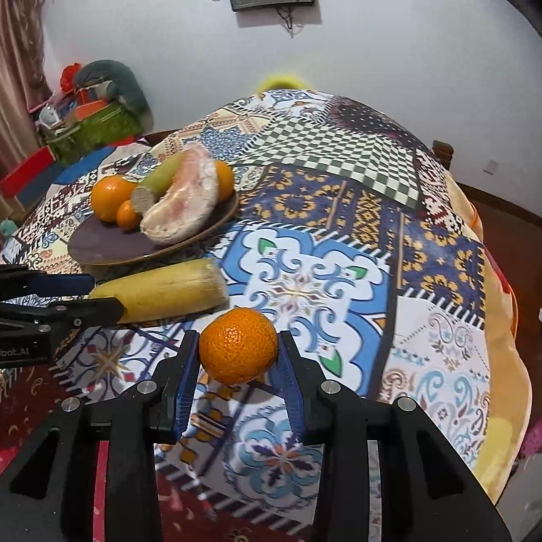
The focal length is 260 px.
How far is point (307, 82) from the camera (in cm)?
98.7
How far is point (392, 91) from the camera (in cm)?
83.6
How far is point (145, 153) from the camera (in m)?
0.387
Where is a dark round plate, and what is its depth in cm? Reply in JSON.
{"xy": [96, 243], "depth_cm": 25.7}
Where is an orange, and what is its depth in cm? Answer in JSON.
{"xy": [239, 343], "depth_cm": 10.1}
